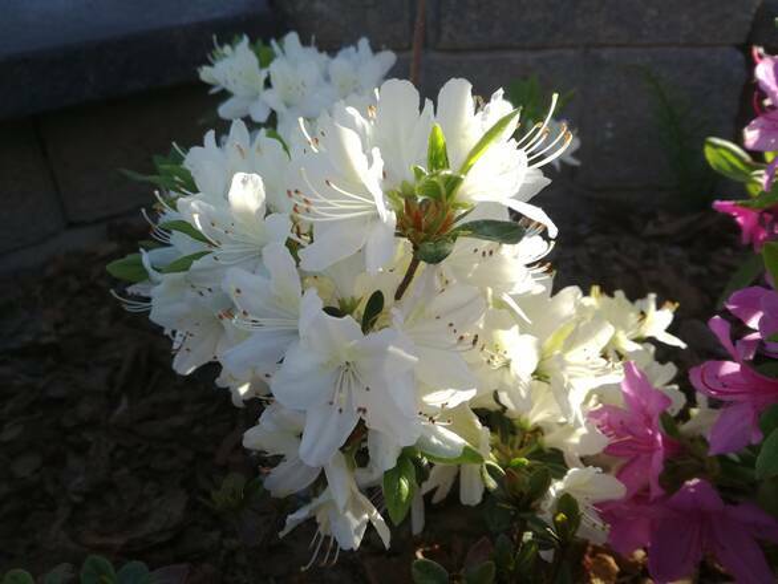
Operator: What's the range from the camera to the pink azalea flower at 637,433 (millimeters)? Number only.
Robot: 633
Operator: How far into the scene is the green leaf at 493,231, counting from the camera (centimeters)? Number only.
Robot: 49.9
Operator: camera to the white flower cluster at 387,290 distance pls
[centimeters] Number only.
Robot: 52.2
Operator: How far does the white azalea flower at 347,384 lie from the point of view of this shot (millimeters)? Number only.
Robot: 508
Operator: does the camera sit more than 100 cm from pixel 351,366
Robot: No
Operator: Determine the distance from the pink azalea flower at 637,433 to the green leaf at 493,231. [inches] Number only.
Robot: 7.2
